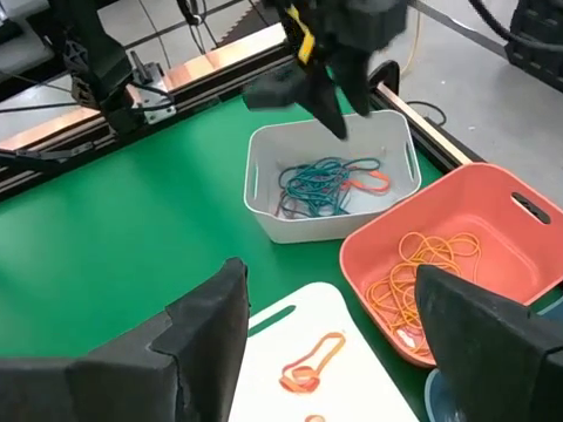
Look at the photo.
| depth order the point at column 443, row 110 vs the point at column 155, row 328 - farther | the point at column 443, row 110 |
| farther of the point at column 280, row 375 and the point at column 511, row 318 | the point at column 280, row 375 |
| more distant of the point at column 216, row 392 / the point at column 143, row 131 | the point at column 143, row 131 |
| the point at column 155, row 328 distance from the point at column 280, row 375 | 346mm |
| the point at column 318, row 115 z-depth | 365mm |
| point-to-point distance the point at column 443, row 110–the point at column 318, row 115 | 1594mm |
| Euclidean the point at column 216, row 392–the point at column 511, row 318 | 59mm |
